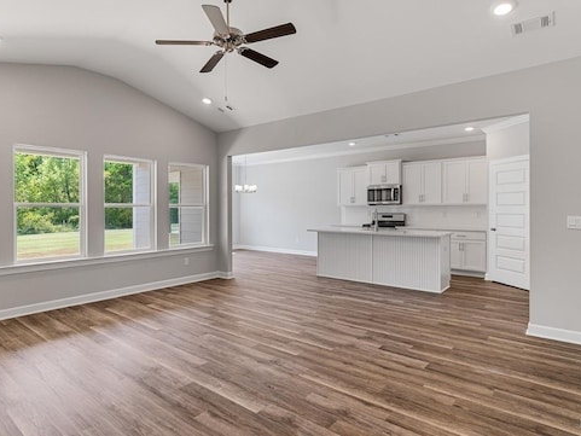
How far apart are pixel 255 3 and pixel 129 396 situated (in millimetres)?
3611

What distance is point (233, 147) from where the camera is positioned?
6.59m

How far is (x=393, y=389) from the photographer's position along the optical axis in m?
2.70

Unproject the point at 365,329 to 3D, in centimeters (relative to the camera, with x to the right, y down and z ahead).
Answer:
(81, 123, 401)

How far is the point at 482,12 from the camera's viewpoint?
10.9 feet

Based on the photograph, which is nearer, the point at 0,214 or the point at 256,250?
the point at 0,214

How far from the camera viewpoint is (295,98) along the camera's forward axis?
518 cm

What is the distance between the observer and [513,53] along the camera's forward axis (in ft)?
12.4

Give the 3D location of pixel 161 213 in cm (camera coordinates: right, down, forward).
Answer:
(-225, -8, 592)

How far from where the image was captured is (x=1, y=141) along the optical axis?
4.05m

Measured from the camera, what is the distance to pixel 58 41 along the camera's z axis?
12.5 feet

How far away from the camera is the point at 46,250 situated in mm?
4589

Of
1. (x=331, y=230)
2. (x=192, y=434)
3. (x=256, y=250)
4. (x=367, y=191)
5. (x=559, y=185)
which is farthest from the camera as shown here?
(x=256, y=250)

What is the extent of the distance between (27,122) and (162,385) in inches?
151

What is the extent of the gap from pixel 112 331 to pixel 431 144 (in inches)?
283

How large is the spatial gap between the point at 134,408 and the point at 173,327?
5.32 feet

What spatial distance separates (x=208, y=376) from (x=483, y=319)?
3.43 metres

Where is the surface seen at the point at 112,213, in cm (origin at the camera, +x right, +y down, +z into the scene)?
(-281, -8, 533)

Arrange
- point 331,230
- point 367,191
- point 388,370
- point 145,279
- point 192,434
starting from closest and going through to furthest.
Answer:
point 192,434 → point 388,370 → point 145,279 → point 331,230 → point 367,191

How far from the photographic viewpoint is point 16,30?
3.36 metres

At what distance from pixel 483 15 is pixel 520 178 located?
3.76 metres

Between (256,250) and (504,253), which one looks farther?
(256,250)

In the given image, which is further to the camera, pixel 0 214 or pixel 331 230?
pixel 331 230
